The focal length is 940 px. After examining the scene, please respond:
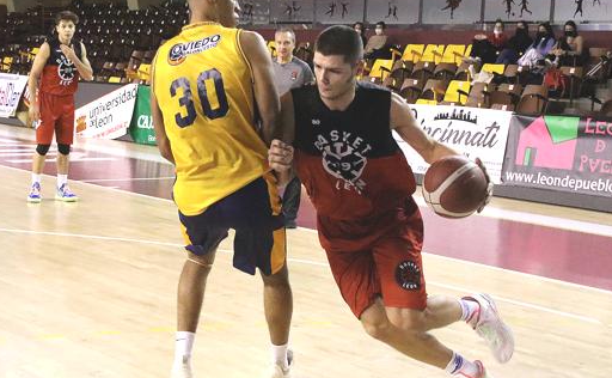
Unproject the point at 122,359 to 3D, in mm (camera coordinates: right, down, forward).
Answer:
(-879, 816, 4510)

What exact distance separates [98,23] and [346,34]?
28469 mm

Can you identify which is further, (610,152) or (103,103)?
(103,103)

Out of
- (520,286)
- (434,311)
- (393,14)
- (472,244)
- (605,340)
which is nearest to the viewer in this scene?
(434,311)

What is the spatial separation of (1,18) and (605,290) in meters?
33.0

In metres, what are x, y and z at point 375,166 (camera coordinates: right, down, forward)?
(0.28, -0.09, 3.76)

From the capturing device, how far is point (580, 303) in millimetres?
6234

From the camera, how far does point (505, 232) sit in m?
9.13

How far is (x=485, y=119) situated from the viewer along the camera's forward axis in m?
11.8

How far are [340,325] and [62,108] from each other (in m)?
5.26

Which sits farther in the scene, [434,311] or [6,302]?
[6,302]

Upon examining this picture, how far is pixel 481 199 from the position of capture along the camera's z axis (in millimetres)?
3640

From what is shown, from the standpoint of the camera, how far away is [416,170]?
489 inches

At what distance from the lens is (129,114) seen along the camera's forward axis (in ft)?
54.7

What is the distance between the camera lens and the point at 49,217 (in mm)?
8791

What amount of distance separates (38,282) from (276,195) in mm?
2682

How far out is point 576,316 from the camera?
586 centimetres

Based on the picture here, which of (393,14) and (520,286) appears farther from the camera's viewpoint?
(393,14)

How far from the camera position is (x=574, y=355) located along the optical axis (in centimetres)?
496

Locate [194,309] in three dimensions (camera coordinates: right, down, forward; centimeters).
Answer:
(-49, 53, 414)

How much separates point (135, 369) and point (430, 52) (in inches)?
628

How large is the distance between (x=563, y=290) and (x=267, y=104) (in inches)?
141

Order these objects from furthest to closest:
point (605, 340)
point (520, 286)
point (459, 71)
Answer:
point (459, 71)
point (520, 286)
point (605, 340)
